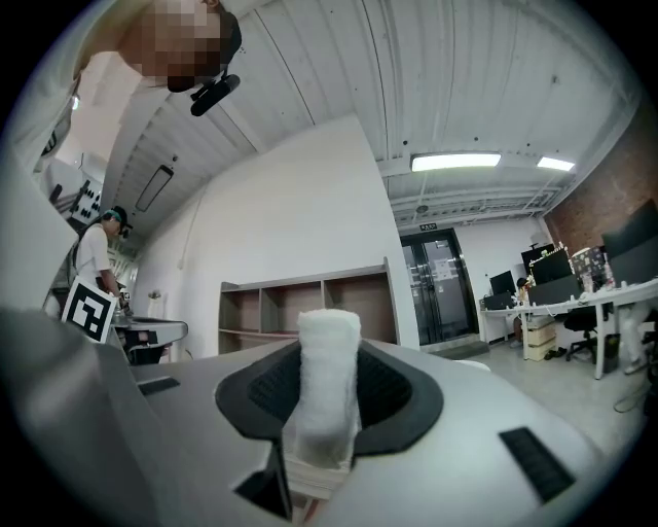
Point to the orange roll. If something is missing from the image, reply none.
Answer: none
Give the pixel coordinates of a white roll. If something is missing from the image, reply none.
Answer: (327, 386)
how far away is the point at (445, 255) from the camera in this shot
[feet] No need to be exact. Just the number.
Answer: 10
Could you estimate how far the point at (199, 222) is from the camera, in feet? No need to be exact. Just the number.
Answer: 4
